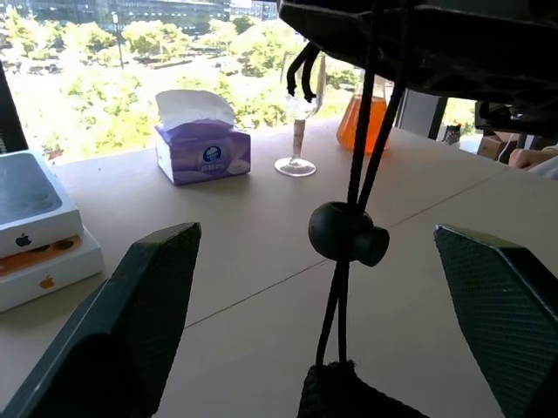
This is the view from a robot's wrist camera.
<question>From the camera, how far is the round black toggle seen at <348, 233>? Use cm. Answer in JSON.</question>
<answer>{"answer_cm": 10}</answer>
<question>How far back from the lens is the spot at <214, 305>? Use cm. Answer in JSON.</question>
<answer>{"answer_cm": 29}</answer>
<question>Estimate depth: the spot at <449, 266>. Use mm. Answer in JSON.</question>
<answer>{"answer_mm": 95}</answer>
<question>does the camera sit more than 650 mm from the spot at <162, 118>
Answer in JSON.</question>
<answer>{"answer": false}</answer>
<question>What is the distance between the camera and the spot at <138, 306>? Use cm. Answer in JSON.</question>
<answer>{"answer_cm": 6}</answer>
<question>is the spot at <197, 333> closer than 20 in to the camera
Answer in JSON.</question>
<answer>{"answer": true}</answer>
